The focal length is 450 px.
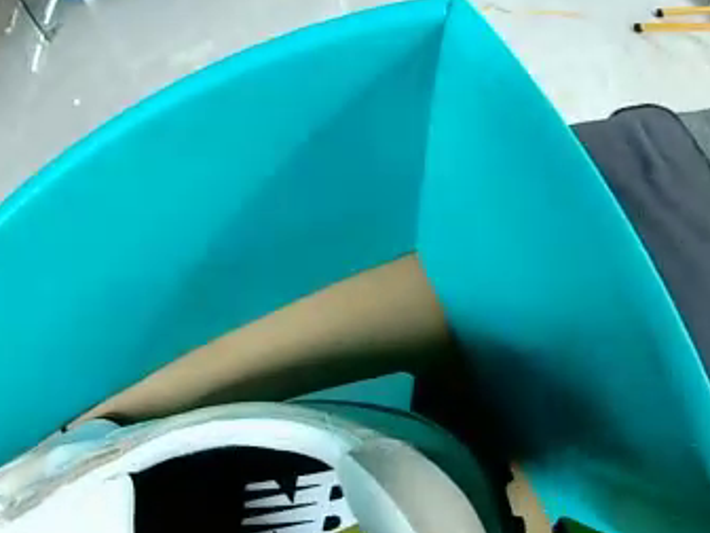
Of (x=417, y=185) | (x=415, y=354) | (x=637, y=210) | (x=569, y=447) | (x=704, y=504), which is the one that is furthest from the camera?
(x=637, y=210)

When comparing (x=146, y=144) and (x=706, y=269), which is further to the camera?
(x=706, y=269)

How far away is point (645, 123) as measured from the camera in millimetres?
237

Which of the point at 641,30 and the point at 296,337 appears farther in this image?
the point at 641,30

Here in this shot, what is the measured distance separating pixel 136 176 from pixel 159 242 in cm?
2.8

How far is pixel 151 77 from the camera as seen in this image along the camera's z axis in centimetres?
133.1

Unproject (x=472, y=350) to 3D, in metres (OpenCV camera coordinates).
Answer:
(0.047, 0.034, 0.173)

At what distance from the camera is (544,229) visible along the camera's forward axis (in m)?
0.090

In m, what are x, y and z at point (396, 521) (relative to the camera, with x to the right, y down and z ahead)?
(0.005, 0.043, 0.067)

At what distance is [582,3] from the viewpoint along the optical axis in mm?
1349

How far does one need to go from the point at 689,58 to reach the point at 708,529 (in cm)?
190.9

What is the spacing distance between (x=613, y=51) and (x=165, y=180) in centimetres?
164.8

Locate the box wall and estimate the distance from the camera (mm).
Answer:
[548,261], 93 mm

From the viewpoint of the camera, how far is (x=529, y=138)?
81mm

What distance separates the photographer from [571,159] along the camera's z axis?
7.2 cm

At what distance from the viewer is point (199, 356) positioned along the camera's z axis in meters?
0.198

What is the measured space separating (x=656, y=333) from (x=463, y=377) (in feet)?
0.421

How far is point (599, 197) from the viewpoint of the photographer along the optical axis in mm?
68
